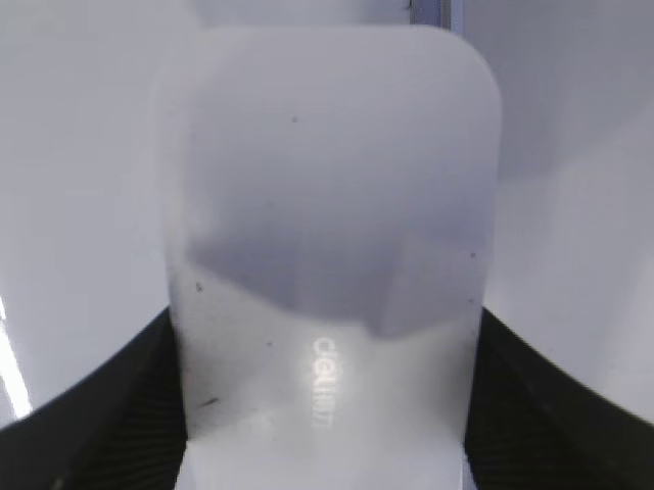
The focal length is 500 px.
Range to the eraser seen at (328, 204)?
It's roughly 3.6in from the lens.
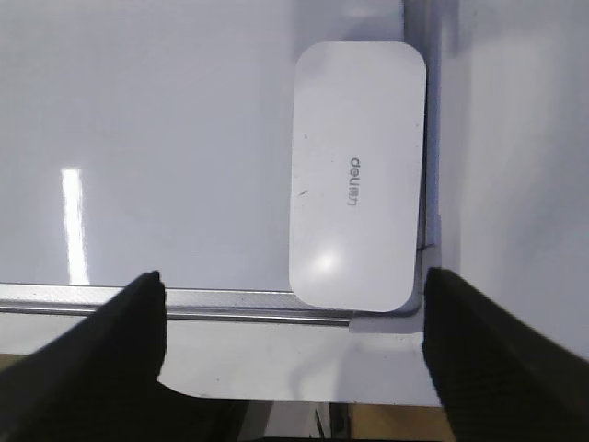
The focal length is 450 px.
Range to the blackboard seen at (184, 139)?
It's roughly 10.3in from the lens.
